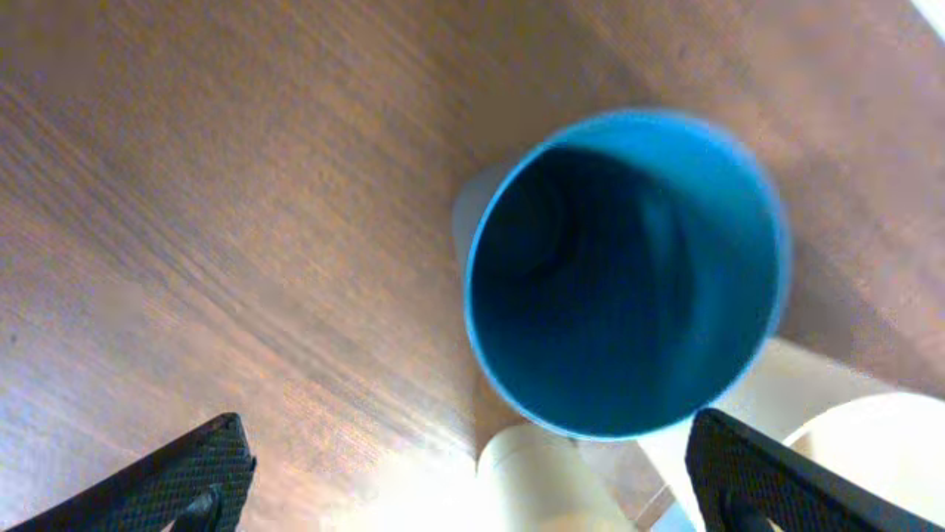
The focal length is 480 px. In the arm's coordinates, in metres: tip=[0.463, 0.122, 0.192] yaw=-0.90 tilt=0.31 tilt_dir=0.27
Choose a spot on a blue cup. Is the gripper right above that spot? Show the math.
Blue cup: at (622, 235)
Going straight down, the gripper lands at: (431, 265)
Offset right in the image ~ 0.085 m
Offset up in the image ~ 0.027 m
Image right, in the arm's axes = (cos(yaw), sin(yaw)) = (cos(-0.90), sin(-0.90)) = (0.622, -0.783)
Image up, in the arm's axes = (-sin(yaw), cos(yaw)) = (0.783, 0.622)
Move = offset right * image right + offset up * image up = 0.085 * (0.622, -0.783) + 0.027 * (0.783, 0.622) = (0.074, -0.050) m
Goal = tip + move = (0.463, 0.122) + (0.074, -0.050) = (0.537, 0.072) m
Length of the move = sqrt(0.074**2 + (-0.050)**2) = 0.089 m
Lined up (within 0.02 m)? 0.089 >= 0.02, so no
